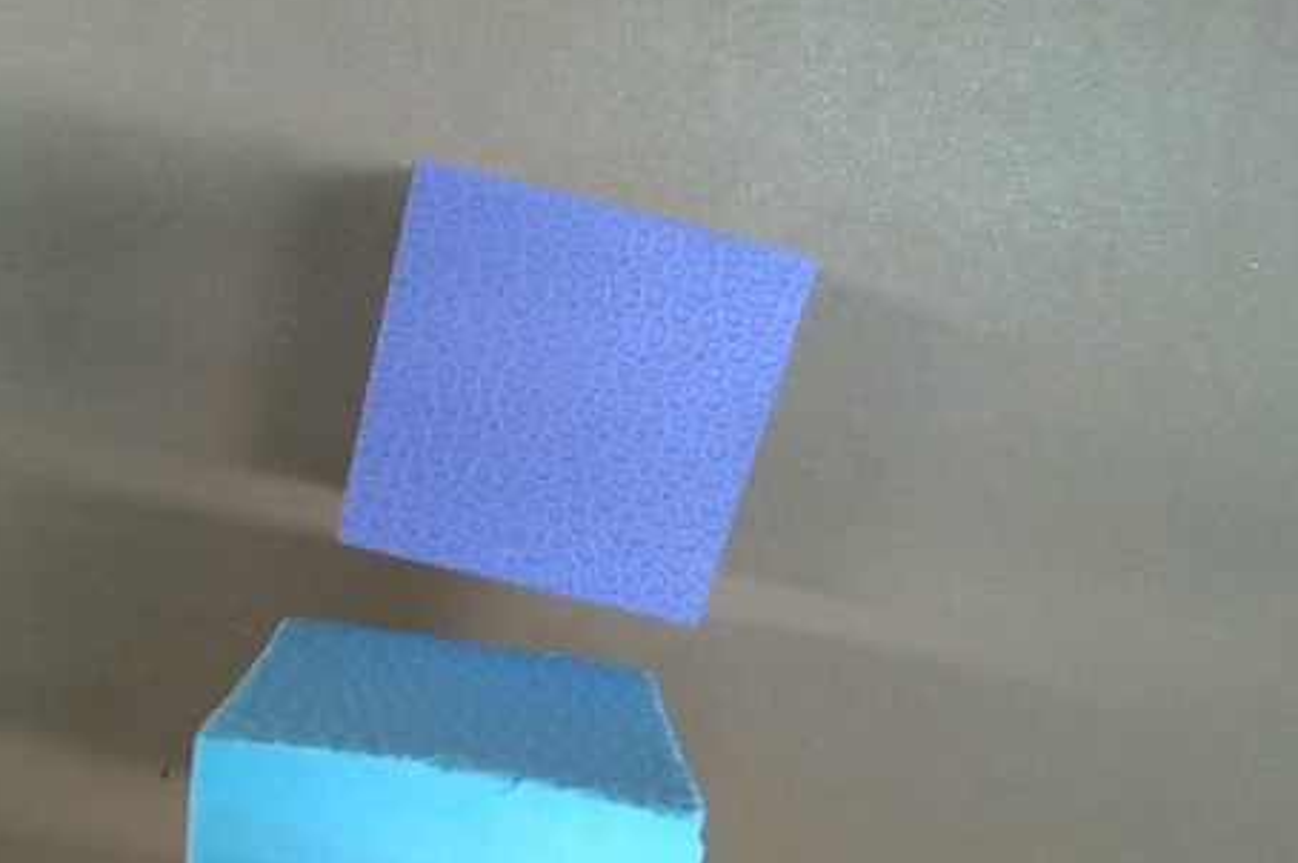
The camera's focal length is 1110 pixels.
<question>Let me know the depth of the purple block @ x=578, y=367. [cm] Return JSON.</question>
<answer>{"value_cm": 16.3}</answer>
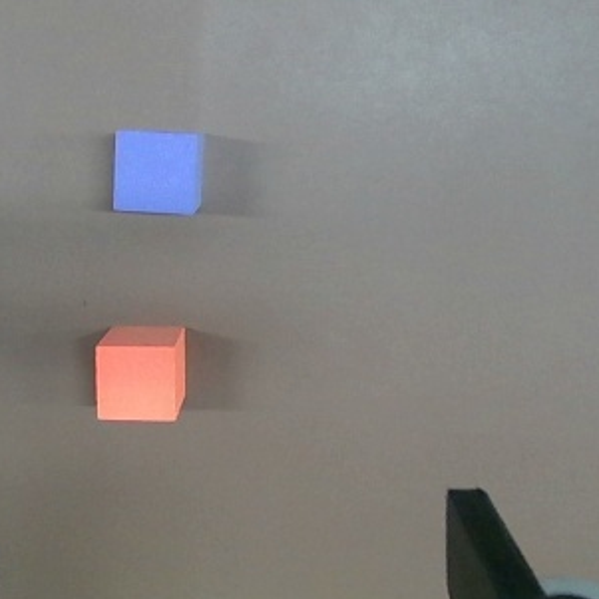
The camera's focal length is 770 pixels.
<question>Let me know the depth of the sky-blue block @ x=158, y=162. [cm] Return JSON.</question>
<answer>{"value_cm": 57.1}</answer>
